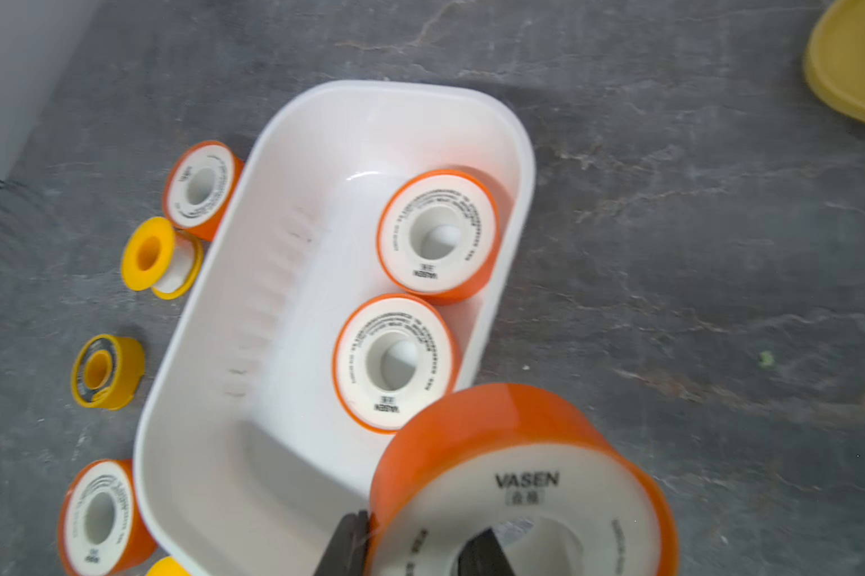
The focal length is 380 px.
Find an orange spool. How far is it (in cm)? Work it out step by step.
Position in the image: (106, 541)
Opposite edges: (83, 469), (115, 573)
Size in pixels = √((115 - 83)² + (573 - 469)²) = 109 px
Physical size ≈ 7.3 cm
Distance from the camera = focal length × physical size / size in pixels = 380 × 7.3 / 109 = 25.4 cm
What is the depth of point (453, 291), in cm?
20.6
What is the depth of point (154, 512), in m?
0.193
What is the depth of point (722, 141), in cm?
20.0
